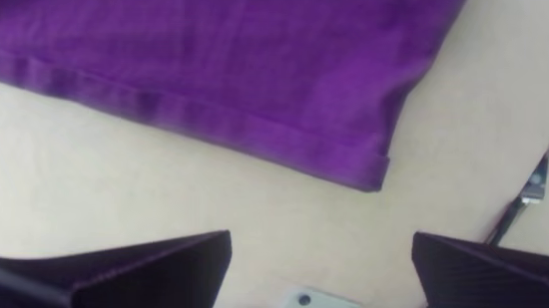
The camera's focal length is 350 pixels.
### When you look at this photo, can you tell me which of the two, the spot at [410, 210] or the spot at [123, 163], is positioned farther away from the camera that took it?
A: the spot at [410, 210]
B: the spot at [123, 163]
A

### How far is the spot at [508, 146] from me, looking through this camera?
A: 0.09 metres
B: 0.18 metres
B

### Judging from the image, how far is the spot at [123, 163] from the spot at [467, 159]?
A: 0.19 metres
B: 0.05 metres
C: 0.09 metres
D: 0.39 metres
A

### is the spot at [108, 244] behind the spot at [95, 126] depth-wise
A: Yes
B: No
A

